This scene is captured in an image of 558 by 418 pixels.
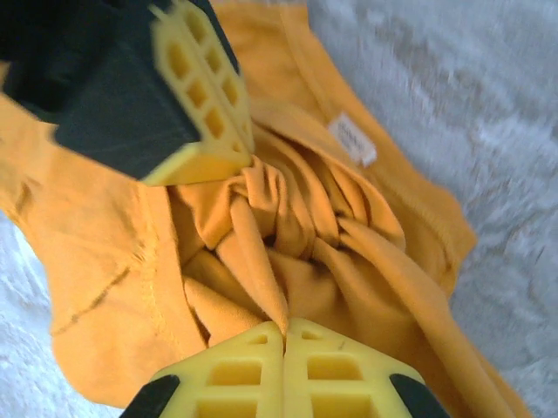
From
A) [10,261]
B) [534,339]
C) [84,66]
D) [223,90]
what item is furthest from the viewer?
[10,261]

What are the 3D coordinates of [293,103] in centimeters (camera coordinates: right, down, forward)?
(1.0, -7.8, 24.9)

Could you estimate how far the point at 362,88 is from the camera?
0.829 feet

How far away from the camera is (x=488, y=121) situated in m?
0.23

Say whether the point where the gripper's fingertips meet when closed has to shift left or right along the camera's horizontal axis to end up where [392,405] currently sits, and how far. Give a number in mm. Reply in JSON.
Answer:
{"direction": "right", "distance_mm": 17}

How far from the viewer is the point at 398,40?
0.26 metres

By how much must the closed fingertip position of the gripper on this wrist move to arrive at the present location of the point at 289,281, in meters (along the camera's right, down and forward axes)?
(0.002, -0.011, 0.024)

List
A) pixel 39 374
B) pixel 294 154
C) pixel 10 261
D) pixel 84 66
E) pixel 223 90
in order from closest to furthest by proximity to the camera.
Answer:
1. pixel 84 66
2. pixel 223 90
3. pixel 294 154
4. pixel 39 374
5. pixel 10 261

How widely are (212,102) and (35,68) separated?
54mm

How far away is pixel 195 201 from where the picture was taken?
0.434 feet

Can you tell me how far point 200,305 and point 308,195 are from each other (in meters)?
0.06

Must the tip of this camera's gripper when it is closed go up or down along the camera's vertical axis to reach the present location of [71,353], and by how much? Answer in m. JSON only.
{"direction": "down", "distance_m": 0.034}

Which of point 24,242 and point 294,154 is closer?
point 294,154

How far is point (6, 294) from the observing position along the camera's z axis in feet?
0.79

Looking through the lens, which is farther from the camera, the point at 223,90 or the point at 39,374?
the point at 39,374

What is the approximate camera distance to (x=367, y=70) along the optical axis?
0.844 feet

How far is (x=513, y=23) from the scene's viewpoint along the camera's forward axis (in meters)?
0.25

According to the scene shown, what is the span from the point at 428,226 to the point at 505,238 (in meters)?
0.05

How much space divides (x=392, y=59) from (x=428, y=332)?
217mm

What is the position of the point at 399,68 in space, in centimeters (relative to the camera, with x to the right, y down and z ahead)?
(9.0, -10.6, 25.3)

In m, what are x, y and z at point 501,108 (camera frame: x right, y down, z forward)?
(0.151, -0.069, 0.229)

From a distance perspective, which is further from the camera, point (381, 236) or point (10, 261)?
point (10, 261)

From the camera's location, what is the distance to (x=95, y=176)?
17.9cm

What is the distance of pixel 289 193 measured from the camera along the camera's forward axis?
13.6 cm

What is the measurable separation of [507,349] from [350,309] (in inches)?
4.88

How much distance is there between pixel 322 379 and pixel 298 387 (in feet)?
0.05

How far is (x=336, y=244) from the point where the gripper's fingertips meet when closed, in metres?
0.05
